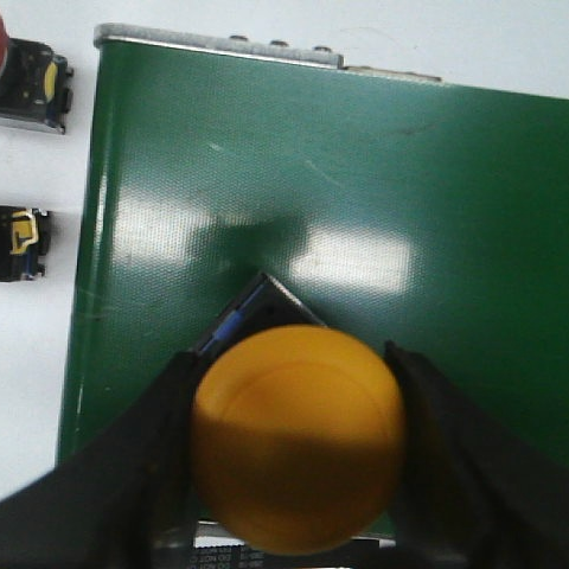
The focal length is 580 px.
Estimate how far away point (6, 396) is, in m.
0.253
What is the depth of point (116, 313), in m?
0.186
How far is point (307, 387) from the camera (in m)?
0.102
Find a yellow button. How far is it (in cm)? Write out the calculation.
Location: (296, 445)
Endpoints: (192, 439), (403, 439)
Size in pixels = 403 − 192 = 211 px
Real size ≈ 3.8 cm
Depth = focal length × real size ÷ size in pixels = 580 × 3.8 ÷ 211 = 10.4 cm
